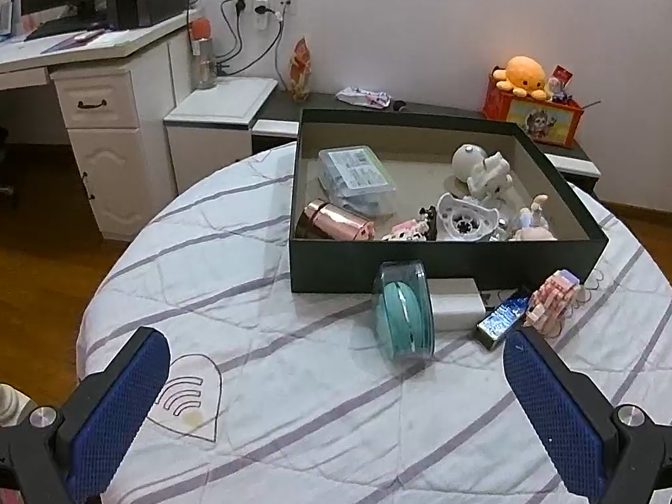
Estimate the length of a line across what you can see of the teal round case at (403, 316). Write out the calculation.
True span ≈ 7.0 cm
Edge pixels: (401, 262), (405, 363)
Span in pixels = sqrt((405 - 401)^2 + (363 - 262)^2) = 101 px
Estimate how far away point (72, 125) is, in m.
1.065
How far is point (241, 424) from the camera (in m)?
0.222
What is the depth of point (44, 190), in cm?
158.0
